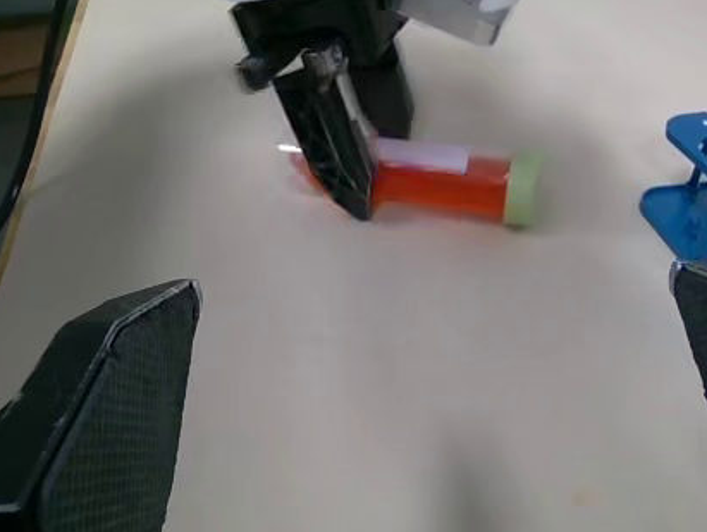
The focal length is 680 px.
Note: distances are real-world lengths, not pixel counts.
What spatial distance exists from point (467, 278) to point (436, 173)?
49 millimetres

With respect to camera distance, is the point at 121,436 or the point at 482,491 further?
the point at 482,491

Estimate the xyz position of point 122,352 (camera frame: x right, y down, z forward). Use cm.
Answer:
(-2.5, 0.9, 7.4)

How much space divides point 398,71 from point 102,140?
165 millimetres

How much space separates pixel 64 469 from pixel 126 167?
30.2cm

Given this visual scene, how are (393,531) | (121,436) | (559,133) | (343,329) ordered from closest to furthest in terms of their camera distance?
(121,436), (393,531), (343,329), (559,133)

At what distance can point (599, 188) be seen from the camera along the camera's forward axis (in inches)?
12.76

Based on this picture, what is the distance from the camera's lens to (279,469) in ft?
0.676

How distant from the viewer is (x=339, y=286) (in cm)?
26.9

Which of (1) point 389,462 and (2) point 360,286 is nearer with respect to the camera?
(1) point 389,462

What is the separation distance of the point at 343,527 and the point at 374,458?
0.024 meters

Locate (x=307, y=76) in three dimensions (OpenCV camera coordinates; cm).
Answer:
(-1.8, -7.2, 25.8)

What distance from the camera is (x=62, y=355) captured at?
6.9 cm

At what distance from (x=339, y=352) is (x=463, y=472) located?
62 mm

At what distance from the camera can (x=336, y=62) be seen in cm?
25.9

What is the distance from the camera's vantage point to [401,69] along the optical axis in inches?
12.23

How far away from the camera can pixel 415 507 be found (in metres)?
0.196

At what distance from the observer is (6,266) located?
289mm

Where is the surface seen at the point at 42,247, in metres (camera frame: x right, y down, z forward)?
(-0.134, -0.008, 0.293)

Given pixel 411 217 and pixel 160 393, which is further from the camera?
pixel 411 217

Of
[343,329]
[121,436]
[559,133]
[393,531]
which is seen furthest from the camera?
[559,133]

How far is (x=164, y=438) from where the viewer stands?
0.083m

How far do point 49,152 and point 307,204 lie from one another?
0.477ft
